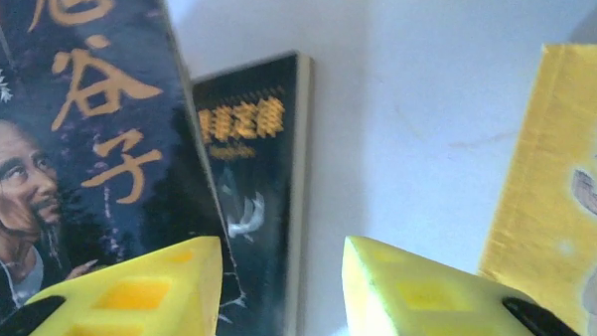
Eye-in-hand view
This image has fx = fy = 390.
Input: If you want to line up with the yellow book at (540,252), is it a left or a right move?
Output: Right.
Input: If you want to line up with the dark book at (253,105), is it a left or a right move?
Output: Left.
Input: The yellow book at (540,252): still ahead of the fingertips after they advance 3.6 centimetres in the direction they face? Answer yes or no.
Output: Yes.
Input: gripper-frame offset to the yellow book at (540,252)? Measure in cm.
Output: Right by 10.8 centimetres, down by 5.1 centimetres, forward by 5.1 centimetres.
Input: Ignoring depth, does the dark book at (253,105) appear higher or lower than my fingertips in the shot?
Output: Higher.
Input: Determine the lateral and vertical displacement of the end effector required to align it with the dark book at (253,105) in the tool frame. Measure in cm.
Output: Left by 2.2 centimetres, down by 5.8 centimetres.
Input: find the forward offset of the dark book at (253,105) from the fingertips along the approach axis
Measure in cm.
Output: Roughly 20.8 centimetres.
